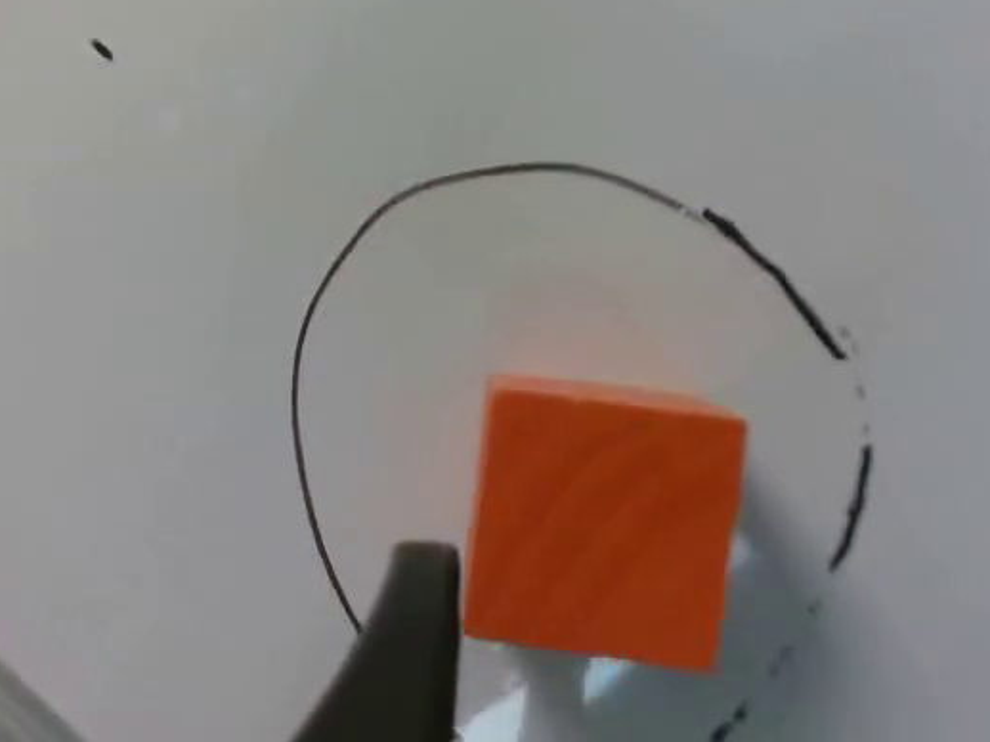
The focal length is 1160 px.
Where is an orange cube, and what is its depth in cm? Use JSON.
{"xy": [606, 484], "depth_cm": 21.8}
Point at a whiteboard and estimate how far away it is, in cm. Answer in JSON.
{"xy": [71, 245], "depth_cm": 27.6}
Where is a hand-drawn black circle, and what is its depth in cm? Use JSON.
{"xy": [832, 341], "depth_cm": 26.7}
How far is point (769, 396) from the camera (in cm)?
26.8
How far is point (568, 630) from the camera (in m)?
0.22
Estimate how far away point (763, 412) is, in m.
0.27
